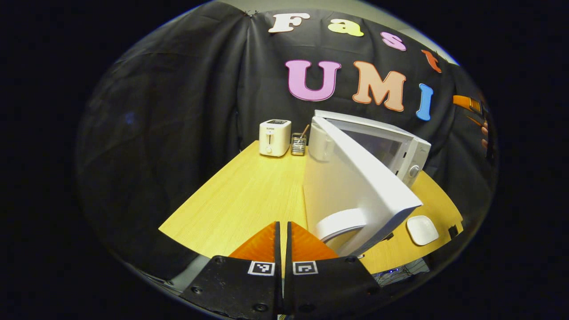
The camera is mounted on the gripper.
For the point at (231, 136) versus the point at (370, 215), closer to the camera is the point at (370, 215).
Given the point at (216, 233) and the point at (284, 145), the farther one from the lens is the point at (284, 145).
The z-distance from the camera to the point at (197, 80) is 44.2 cm.
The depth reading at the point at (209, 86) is 53.8 cm.
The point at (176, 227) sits 24.6 cm from the camera.
